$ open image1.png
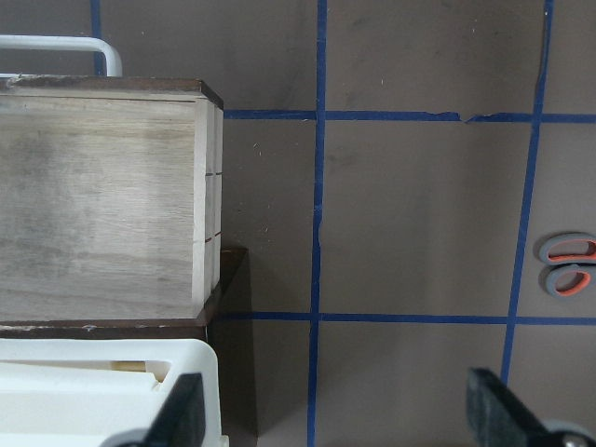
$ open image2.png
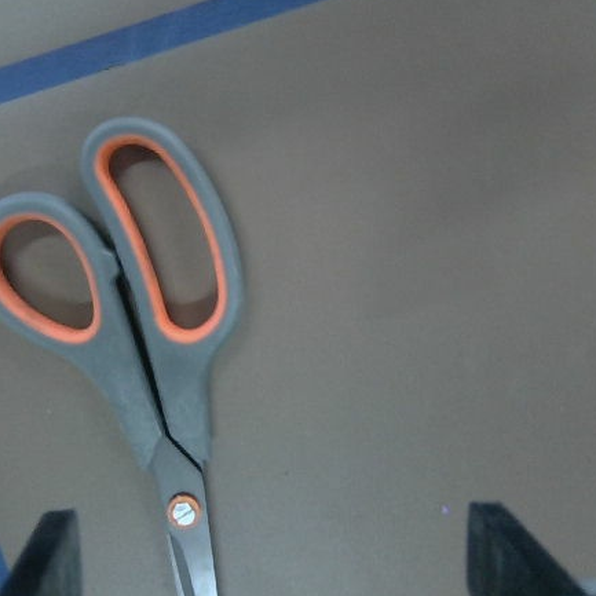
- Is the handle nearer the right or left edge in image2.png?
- Left.
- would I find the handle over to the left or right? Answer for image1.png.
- Right.
